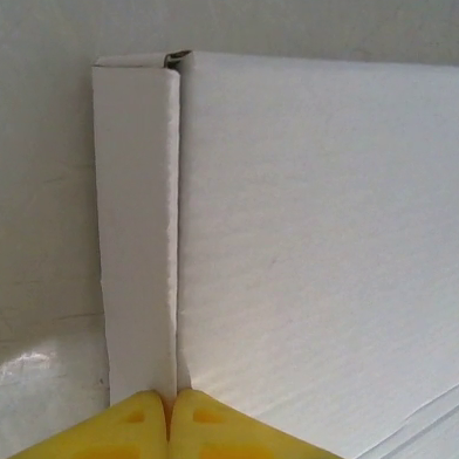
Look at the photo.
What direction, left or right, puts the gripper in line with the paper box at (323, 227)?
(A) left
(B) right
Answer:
(B) right
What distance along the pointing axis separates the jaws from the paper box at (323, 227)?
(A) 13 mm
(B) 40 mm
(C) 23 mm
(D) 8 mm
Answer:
(C) 23 mm
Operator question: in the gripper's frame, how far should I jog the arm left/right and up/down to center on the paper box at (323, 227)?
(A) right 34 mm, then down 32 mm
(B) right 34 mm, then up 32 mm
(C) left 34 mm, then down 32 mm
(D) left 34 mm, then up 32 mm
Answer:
(B) right 34 mm, then up 32 mm
